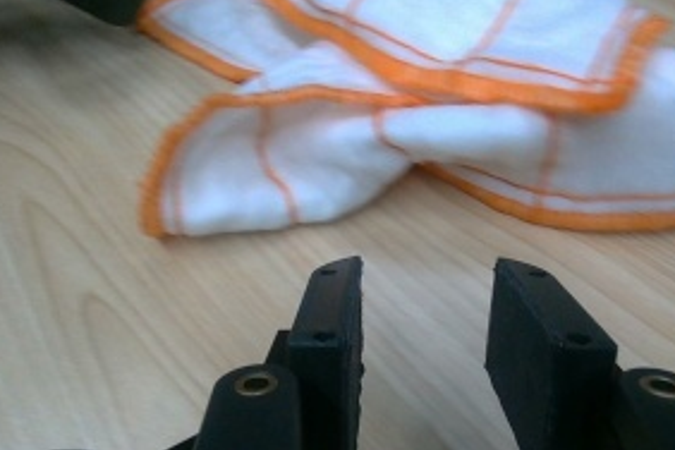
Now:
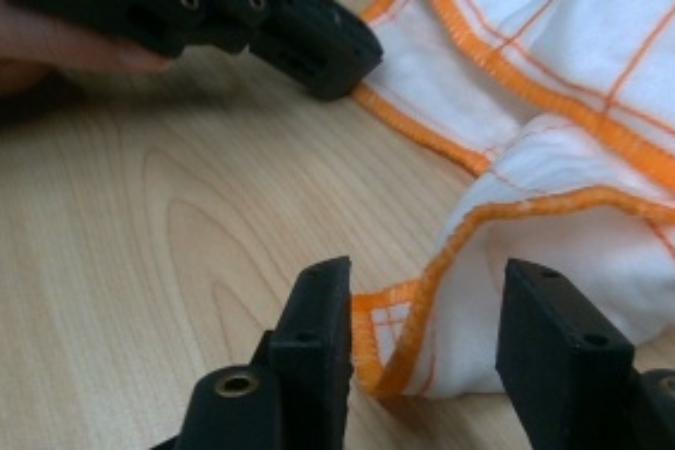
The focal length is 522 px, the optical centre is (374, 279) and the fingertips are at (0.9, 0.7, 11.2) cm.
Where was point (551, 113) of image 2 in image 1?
[320, 38]
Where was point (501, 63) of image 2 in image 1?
[283, 0]
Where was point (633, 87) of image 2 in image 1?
[365, 8]
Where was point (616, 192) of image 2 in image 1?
[324, 88]
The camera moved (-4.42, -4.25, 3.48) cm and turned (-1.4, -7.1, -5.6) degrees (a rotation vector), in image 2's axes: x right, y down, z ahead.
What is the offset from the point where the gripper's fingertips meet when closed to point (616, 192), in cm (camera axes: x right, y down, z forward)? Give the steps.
Same point in image 1: (324, 88)
Lens distortion: small
Without the rotation = (324, 88) rotated by (1.4, 7.1, 5.6) degrees = (408, 73)
Parallax in x = 408 - 616 = -208 px
Pixels from centre = 408 - 374 = 34 px
Depth = (focal length * move right - pixels from centre * move ahead) / parallax = (522 * (-4.42) - 34 * 3.48) / (-208) = (-2307.24 - 118.32) / (-208) = -2425.56 / (-208) = 11.7 cm
Right of the camera = (x - centre x) * depth / focal length = (616 - 374) * 11.7 / 522 = 5.4 cm
Down from the camera = (y - centre y) * depth / focal length = (192 - 279) * 11.7 / 522 = -1.9 cm
Offset = (right, down, depth) - fingertips = (5.4, -1.9, 11.7) - (0.9, 0.7, 11.2) = (4.5, -2.6, 0.5) cm
Between the fingers? no
